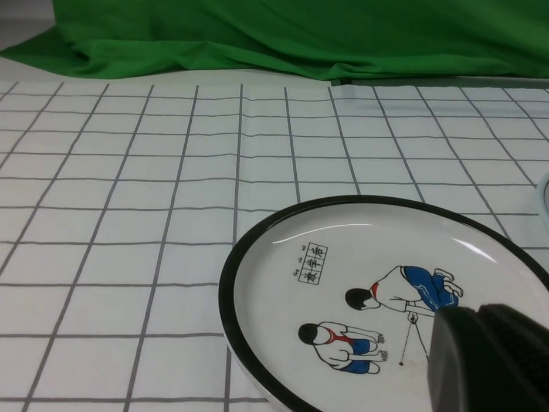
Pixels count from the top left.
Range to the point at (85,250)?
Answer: 347 mm.
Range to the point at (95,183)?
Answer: 413 mm.
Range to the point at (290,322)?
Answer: 292 mm.
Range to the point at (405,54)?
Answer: 617 mm.
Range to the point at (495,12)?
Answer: 592 mm.
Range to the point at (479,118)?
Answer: 535 mm.
